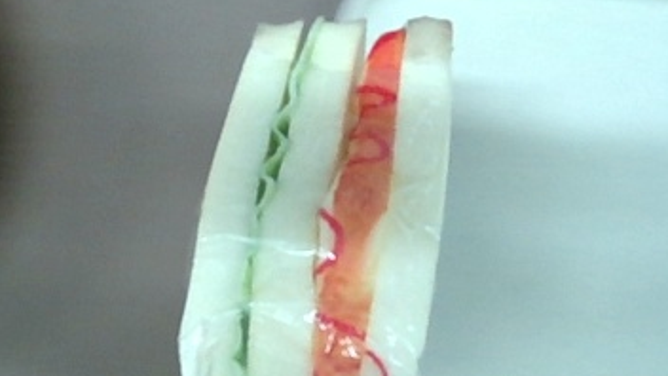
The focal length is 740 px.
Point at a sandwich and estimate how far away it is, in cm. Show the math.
Position in the image: (312, 335)
Opposite edges: (184, 322), (417, 363)
Span in pixels = sqrt((417 - 184)^2 + (363 - 322)^2) = 237 px
True span ≈ 4.5 cm
Distance from the camera = focal length * true span / span in pixels = 740 * 4.5 / 237 = 14.1 cm
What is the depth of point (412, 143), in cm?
15.6
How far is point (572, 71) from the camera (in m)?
0.294
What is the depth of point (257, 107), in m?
0.162
